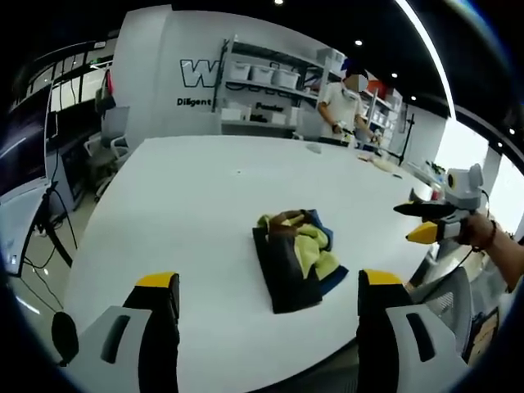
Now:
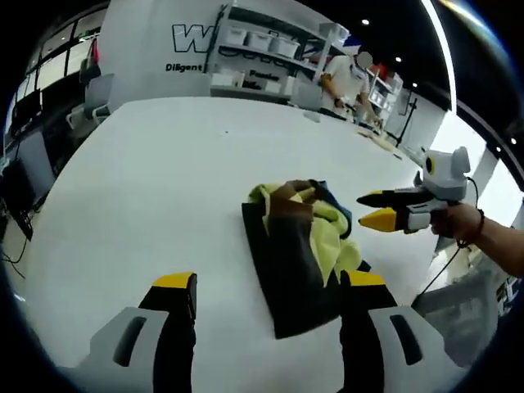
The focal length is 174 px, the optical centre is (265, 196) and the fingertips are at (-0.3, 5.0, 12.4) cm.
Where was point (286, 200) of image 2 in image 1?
[278, 224]
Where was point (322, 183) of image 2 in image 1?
[311, 211]
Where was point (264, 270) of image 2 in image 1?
[267, 272]
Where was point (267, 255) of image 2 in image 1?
[268, 261]
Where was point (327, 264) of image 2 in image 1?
[306, 265]
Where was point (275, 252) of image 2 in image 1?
[272, 257]
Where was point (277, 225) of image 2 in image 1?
[273, 239]
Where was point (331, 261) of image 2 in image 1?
[310, 263]
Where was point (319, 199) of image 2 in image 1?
[307, 223]
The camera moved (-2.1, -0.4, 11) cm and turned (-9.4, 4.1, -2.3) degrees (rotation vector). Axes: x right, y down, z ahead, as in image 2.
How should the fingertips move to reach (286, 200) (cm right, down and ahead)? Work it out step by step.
Same point in image 1: (278, 224)
Lens distortion: small
With the camera's turn undone = (278, 224) rotated by (9.4, -4.1, 2.3) degrees = (265, 195)
Parallax in x = 265 − 286 = -21 px
Pixels from centre = 265 − 265 = 0 px
Depth = (focal length × move right − pixels from centre × move ahead) / parallax = (174 × (-2.1) − 0 × 11) / (-21) = (-365.4 − 0) / (-21) = -365.4 / (-21) = 17.4 cm
Right of the camera = (x − centre x) × depth / focal length = (286 − 265) × 17.4 / 174 = 2.1 cm
Down from the camera = (y − centre y) × depth / focal length = (200 − 196) × 17.4 / 174 = 0.4 cm
From the fingertips = (right, down, depth) − fingertips = (2.1, 0.4, 17.4) − (-0.3, 5.0, 12.4) = (2.4, -4.6, 5.0) cm
Between the fingers? no
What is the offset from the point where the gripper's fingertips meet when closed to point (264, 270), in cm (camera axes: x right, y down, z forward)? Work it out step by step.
Same point in image 1: (267, 272)
Lens distortion: too large to triangulate
Estimated depth ≈ 18.2 cm
Right of the camera ≈ -0.1 cm
Down from the camera ≈ 8.3 cm
From the fingertips = (right, down, depth) − fingertips = (-0.1, 8.3, 18.2) − (-0.3, 5.0, 12.4) = (0.2, 3.3, 5.8) cm
Between the fingers? no
